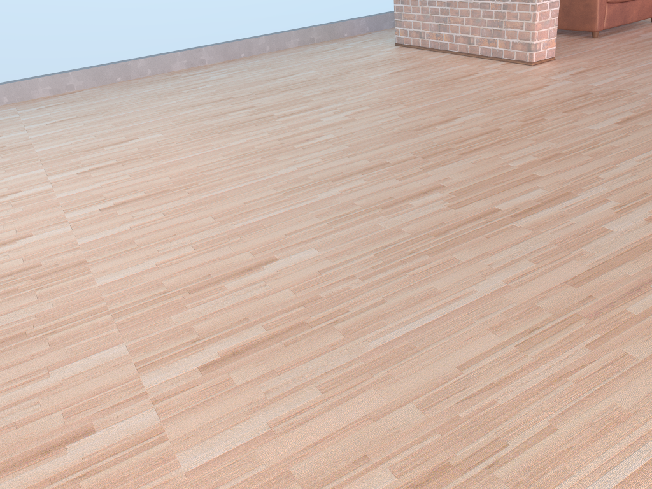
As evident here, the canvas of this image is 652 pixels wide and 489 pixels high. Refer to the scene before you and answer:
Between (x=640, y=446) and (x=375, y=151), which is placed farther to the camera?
(x=375, y=151)

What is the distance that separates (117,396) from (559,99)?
2.52 m

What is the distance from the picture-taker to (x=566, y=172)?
202 cm

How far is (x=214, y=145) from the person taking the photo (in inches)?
107

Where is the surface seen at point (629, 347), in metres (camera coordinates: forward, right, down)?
(1.19, 0.64, 0.22)

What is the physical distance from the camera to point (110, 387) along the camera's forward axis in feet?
4.06

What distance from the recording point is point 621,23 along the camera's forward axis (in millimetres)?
4136

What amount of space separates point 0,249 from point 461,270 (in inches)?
60.0

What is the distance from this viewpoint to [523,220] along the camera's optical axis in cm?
173

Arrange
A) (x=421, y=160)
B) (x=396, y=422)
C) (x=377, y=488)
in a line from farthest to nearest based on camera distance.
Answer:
(x=421, y=160), (x=396, y=422), (x=377, y=488)

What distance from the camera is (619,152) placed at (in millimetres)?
2136

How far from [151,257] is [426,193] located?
947 mm

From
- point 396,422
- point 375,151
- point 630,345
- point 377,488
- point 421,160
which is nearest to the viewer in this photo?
point 377,488

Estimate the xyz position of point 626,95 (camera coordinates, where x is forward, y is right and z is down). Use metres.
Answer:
(2.77, 1.47, -0.73)

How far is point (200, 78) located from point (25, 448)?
11.6 feet

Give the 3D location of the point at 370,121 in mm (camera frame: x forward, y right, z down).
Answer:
(2814, 221, -614)

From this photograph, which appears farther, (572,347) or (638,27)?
(638,27)

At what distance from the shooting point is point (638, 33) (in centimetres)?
408

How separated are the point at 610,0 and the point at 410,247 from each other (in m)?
3.37

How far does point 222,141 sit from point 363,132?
2.26ft

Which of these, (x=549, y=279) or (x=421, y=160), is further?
(x=421, y=160)

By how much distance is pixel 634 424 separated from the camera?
1.01 metres

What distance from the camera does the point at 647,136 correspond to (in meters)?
2.25
